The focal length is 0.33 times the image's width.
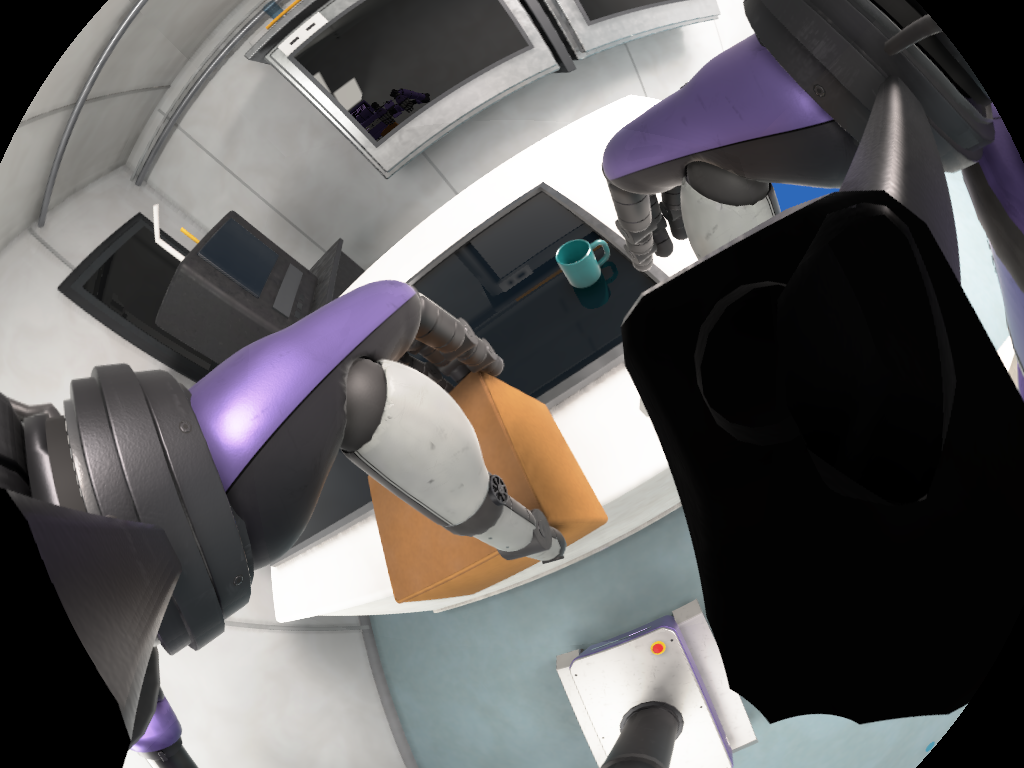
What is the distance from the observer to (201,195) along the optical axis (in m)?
1.585

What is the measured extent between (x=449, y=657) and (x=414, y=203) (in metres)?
3.188

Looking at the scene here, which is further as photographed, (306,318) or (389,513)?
(389,513)

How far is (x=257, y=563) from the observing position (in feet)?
0.255

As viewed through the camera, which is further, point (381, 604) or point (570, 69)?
point (570, 69)

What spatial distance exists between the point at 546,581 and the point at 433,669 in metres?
0.832

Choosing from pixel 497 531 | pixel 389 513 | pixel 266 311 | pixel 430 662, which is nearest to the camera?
pixel 497 531

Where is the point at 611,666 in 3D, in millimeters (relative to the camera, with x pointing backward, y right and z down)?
(-760, 313, 888)

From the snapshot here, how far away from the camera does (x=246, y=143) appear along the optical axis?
151.0cm

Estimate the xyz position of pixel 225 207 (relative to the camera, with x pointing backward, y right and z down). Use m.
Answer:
(-1.779, -2.367, -1.458)

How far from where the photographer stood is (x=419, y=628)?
4.598ft

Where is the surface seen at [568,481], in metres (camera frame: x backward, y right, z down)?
(-0.305, 0.053, 0.092)

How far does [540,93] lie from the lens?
2.037 m

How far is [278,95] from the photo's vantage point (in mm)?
1361

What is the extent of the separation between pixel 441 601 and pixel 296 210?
2.916m

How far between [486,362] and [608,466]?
0.939ft

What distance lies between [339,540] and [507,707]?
1.178 metres

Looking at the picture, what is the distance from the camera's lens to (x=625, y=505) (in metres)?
0.698

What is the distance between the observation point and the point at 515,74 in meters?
1.487

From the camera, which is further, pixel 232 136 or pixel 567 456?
pixel 232 136

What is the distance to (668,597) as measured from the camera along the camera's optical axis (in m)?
0.992

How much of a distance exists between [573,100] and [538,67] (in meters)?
0.859

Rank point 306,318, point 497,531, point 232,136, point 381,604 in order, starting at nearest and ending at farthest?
point 306,318 → point 497,531 → point 381,604 → point 232,136
